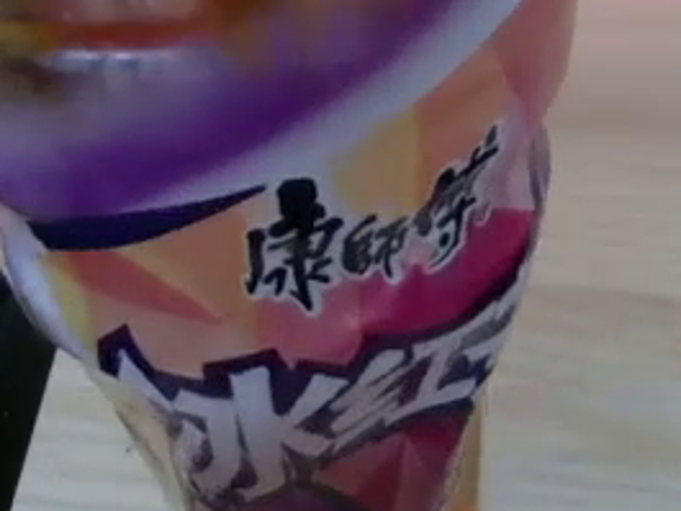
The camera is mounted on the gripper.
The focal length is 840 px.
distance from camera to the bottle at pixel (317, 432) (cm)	7.8
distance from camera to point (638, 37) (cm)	32.7
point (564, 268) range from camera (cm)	24.2
